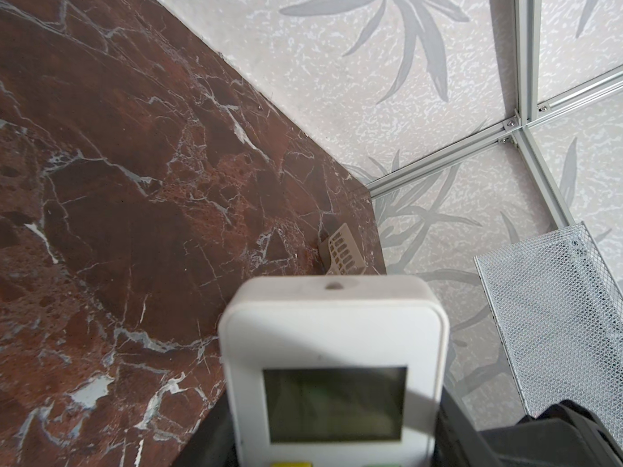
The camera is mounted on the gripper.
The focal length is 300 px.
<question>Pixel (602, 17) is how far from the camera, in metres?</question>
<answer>Roughly 0.450 m.</answer>
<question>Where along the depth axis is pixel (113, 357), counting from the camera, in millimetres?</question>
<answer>Roughly 214 mm.</answer>
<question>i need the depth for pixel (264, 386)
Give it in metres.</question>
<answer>Roughly 0.077 m.</answer>
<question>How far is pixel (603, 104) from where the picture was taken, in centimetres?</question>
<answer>Roughly 56.0 cm.</answer>
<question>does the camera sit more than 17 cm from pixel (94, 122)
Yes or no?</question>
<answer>Yes.</answer>
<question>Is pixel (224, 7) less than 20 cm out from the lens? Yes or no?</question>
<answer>No.</answer>
